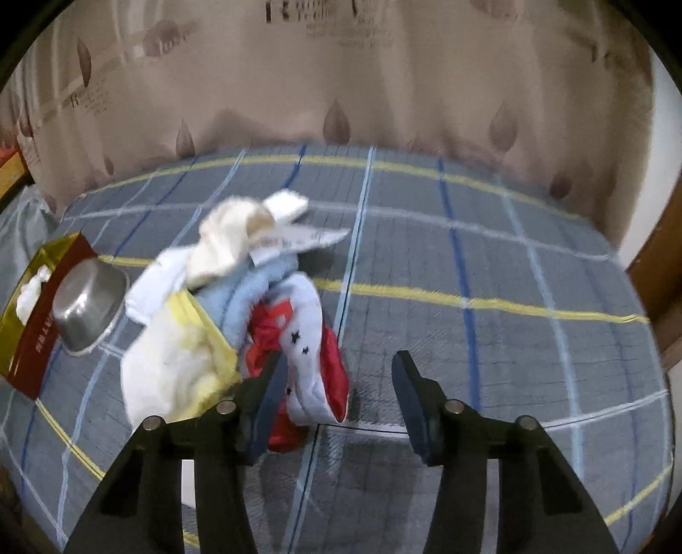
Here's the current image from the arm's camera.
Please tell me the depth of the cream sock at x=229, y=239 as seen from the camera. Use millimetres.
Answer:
About 151 millimetres.
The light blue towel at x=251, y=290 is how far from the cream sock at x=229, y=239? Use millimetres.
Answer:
Estimated: 35 millimetres.
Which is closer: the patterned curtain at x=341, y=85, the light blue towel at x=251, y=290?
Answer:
It's the light blue towel.
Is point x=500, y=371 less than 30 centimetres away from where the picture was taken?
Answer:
yes
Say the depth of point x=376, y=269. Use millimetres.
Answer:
It's 231 millimetres away.
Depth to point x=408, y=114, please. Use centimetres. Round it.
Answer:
The depth is 32 centimetres.
